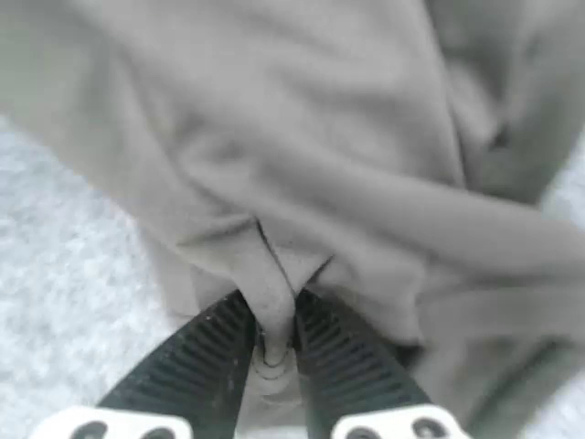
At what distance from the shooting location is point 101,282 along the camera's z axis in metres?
0.160

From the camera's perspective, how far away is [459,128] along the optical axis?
120 mm

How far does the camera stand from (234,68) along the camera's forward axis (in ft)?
0.373

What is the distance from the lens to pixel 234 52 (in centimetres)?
11.3

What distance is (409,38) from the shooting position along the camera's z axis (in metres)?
0.109

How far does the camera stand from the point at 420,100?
11.3cm

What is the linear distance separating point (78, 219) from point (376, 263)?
106mm

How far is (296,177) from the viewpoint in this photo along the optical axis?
0.396ft

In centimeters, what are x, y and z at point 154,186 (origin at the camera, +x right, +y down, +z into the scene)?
(-4.5, -1.0, 12.7)

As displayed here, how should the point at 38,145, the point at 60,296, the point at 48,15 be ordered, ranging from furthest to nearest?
the point at 60,296 > the point at 38,145 > the point at 48,15

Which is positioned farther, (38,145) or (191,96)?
(38,145)

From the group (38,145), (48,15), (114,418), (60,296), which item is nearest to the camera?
(114,418)

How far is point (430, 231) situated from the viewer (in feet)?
0.394

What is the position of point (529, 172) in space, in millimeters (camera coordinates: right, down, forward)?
(69, -15, 126)

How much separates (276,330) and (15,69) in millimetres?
106

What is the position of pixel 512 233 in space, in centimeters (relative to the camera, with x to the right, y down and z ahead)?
(6.0, 0.4, 11.8)

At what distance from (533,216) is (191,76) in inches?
4.07

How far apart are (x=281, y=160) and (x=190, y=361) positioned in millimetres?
59

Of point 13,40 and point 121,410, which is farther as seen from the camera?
point 13,40

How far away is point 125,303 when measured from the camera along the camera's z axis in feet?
0.540

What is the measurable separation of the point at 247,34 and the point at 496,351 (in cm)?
12.6

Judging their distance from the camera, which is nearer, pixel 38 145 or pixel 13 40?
pixel 13 40

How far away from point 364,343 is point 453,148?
61mm
